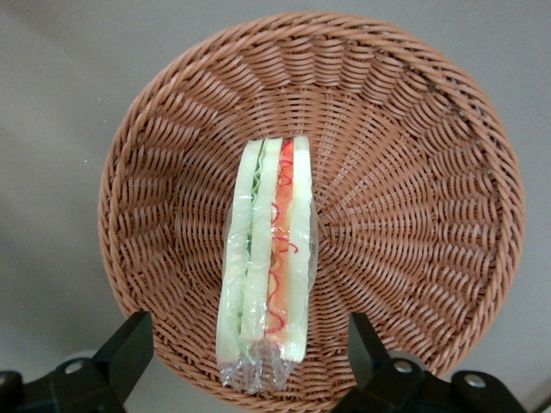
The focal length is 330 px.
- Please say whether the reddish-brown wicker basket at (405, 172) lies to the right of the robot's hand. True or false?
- true
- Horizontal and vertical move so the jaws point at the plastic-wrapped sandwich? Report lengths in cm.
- 0.5 centimeters right and 1.5 centimeters up should do it.
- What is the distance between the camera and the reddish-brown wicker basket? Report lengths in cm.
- The reddish-brown wicker basket sits about 25.7 centimeters away.
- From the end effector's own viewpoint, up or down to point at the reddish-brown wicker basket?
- Move up in the image.
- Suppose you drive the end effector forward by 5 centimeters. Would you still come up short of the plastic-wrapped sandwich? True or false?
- false
